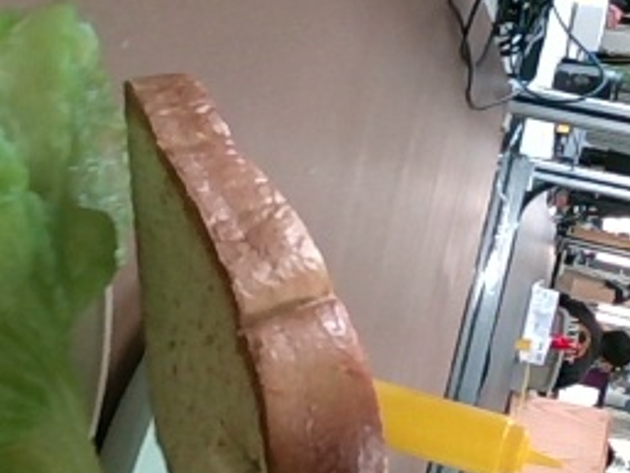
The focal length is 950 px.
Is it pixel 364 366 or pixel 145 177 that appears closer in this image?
pixel 364 366

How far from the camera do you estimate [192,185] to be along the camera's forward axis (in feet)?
0.584

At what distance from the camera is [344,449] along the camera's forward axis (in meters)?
0.152

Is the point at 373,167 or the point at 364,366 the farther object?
the point at 373,167

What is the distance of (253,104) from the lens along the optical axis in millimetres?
446

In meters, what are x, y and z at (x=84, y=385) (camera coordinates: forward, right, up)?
(0.313, -0.073, -0.048)

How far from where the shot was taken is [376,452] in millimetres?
155

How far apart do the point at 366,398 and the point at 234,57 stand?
0.281 meters

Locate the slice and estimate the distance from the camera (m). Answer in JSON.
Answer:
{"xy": [241, 366], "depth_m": 0.158}

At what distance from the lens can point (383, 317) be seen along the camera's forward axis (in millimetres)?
838

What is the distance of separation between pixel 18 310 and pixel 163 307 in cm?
3.5

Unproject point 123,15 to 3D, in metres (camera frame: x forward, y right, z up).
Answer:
(0.320, -0.064, 0.074)

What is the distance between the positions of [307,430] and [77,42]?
4.34 inches

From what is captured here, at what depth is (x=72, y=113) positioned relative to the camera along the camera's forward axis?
216mm

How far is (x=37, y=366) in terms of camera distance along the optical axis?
0.222 m

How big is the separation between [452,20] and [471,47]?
0.110 metres

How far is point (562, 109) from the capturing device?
1.315 meters
